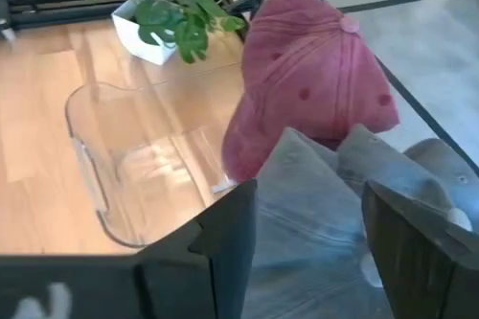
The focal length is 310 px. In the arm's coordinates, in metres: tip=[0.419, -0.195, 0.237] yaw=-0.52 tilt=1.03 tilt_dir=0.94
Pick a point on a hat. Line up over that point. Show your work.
Hat: pixel (315, 79)
Going straight down, the gripper lands at: (275, 272)
Gap right in the picture ≈ 0.030 m
Gap up in the picture ≈ 0.158 m
Picture right, in the arm's axes = (cos(yaw), sin(yaw)) = (cos(-0.52), sin(-0.52)) = (0.868, -0.497)
Picture up, in the arm's axes = (-sin(yaw), cos(yaw)) = (0.497, 0.868)
Move = gap right · picture right + gap up · picture up = 0.030 · (0.868, -0.497) + 0.158 · (0.497, 0.868) = (0.105, 0.122) m
New position = tip + move = (0.419, -0.195) + (0.105, 0.122) = (0.524, -0.073) m
Length of the move = √(0.105² + 0.122²) = 0.161 m
Lined up before the move (within 0.02 m)? 0.161 ≥ 0.02, so no
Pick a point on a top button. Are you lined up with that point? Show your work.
Top button: pixel (350, 25)
Going straight down, the gripper lands at: (275, 272)
Gap right in the picture ≈ 0.054 m
Gap up in the picture ≈ 0.197 m
Picture right, in the arm's axes = (cos(yaw), sin(yaw)) = (cos(-0.52), sin(-0.52)) = (0.868, -0.497)
Picture up, in the arm's axes = (-sin(yaw), cos(yaw)) = (0.497, 0.868)
Move = gap right · picture right + gap up · picture up = 0.054 · (0.868, -0.497) + 0.197 · (0.497, 0.868) = (0.145, 0.144) m
New position = tip + move = (0.419, -0.195) + (0.145, 0.144) = (0.564, -0.051) m
Length of the move = √(0.145² + 0.144²) = 0.204 m
Lined up (within 0.02 m)? 0.204 ≥ 0.02, so no
